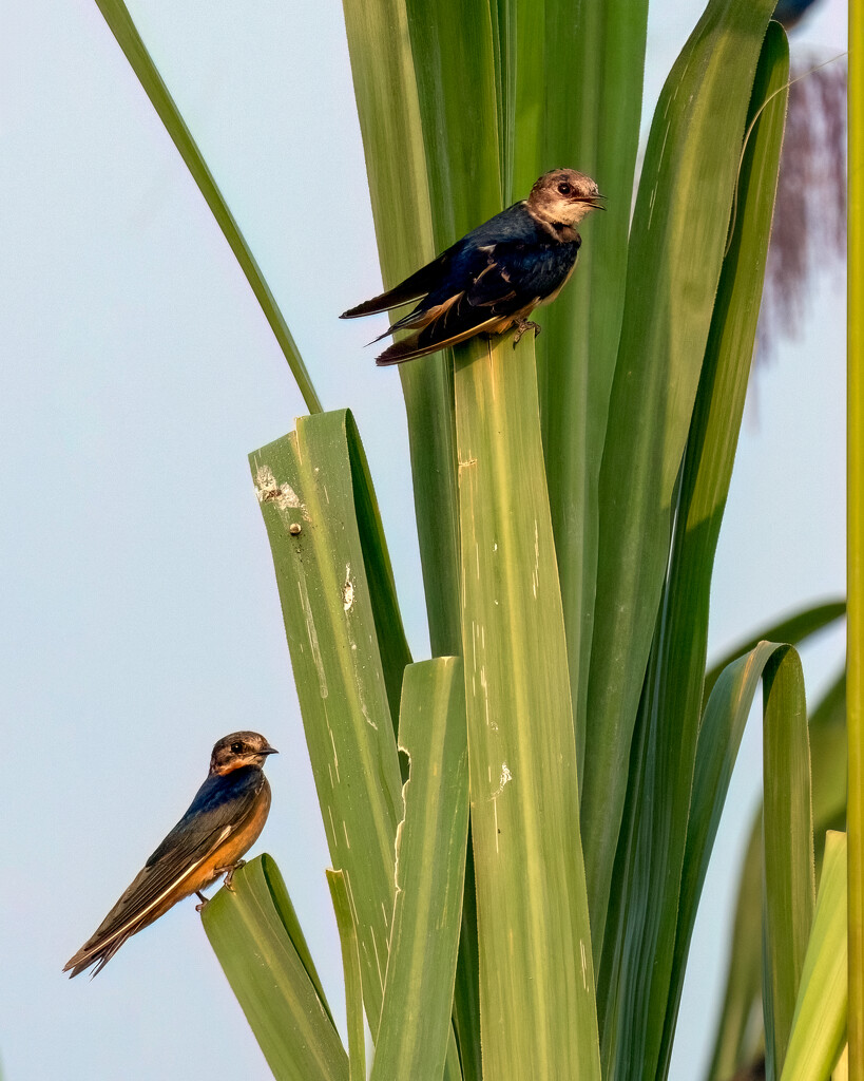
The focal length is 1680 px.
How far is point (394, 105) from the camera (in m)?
0.948
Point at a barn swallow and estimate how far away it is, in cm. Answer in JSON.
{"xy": [492, 272], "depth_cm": 88.1}
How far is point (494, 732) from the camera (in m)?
0.725
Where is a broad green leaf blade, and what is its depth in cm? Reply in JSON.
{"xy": [337, 663], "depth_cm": 80.3}
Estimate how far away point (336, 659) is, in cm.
80.4
